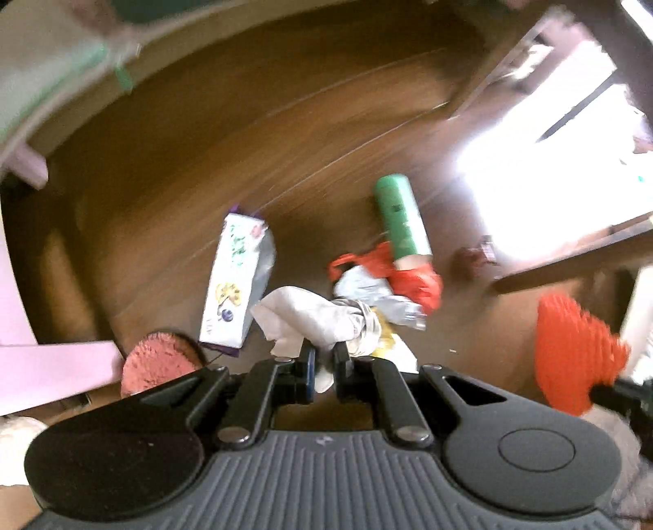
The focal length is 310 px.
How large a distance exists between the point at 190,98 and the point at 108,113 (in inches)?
7.33

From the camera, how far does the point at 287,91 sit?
490 millimetres

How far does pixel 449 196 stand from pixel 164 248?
0.480m

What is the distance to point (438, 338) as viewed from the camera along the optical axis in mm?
453

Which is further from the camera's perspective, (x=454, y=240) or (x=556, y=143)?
(x=556, y=143)

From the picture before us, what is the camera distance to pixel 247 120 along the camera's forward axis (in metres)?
0.470

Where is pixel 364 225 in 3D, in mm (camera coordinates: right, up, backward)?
(61, 69, -467)

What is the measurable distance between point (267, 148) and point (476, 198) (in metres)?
0.382

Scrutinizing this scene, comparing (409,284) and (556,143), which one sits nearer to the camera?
(409,284)

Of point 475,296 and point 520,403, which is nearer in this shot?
point 520,403

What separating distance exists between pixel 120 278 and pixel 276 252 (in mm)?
256

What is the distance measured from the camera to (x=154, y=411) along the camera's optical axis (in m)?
0.061

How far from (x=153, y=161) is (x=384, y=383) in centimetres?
51.8

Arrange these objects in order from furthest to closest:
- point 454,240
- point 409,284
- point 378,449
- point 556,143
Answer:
point 556,143
point 454,240
point 409,284
point 378,449

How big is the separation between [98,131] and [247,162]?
1.106 ft

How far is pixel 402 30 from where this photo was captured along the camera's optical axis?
1.858ft

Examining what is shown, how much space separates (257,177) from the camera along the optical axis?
456 mm

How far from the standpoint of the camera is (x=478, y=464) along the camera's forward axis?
4.5 centimetres

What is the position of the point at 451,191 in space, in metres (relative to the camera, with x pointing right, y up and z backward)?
(0.225, 0.139, -0.501)

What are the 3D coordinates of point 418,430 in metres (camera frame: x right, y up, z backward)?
(0.021, -0.036, -0.059)

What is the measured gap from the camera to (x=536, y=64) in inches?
21.47

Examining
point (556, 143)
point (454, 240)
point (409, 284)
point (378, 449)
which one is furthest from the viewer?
point (556, 143)

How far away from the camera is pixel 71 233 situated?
1.306ft
